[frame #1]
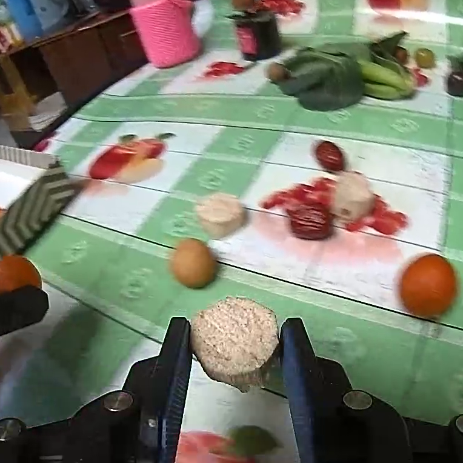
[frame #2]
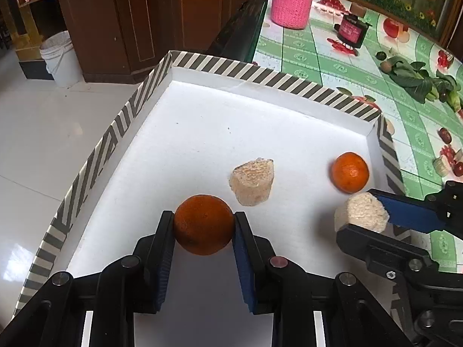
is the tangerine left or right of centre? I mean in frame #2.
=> right
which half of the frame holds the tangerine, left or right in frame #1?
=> right
